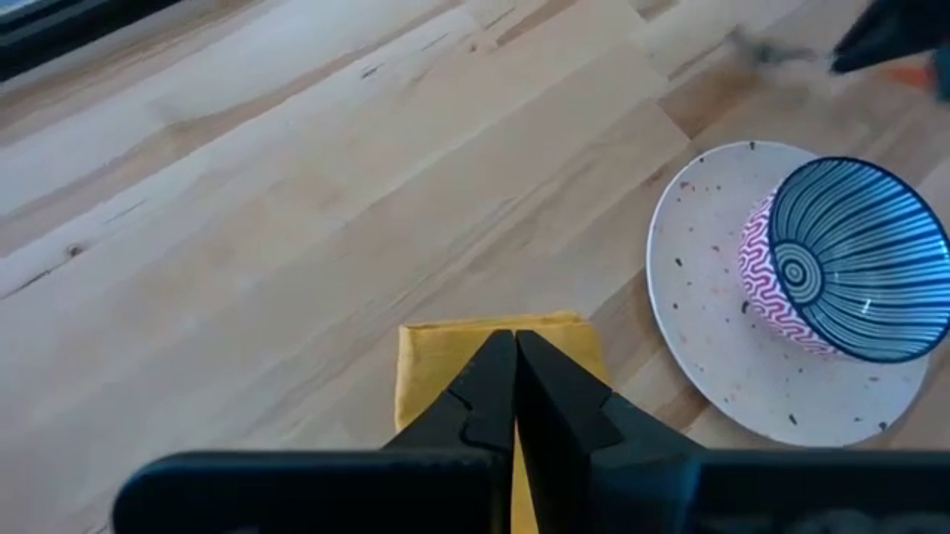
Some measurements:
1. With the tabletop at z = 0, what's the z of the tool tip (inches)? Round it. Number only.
7
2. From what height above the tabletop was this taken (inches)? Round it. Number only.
11
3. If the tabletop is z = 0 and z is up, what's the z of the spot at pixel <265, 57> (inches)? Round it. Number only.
0
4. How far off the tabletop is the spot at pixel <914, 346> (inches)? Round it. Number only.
2
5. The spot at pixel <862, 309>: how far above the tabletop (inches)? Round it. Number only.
1
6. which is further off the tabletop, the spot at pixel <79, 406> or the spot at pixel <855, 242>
spot at pixel <855, 242>
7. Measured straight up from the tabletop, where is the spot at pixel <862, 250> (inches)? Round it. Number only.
1
